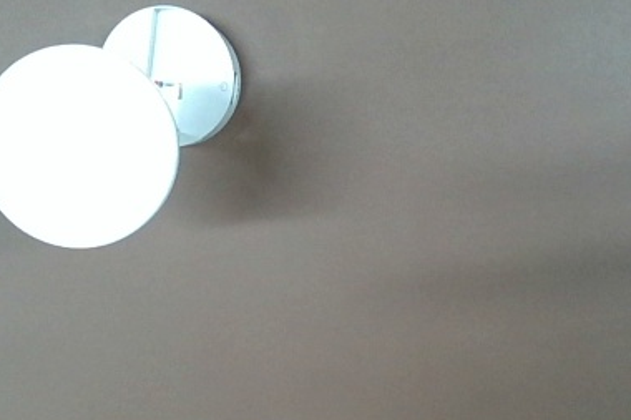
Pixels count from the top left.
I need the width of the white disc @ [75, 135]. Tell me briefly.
Maybe 115 mm.
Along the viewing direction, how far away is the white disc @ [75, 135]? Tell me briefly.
That's 371 mm.
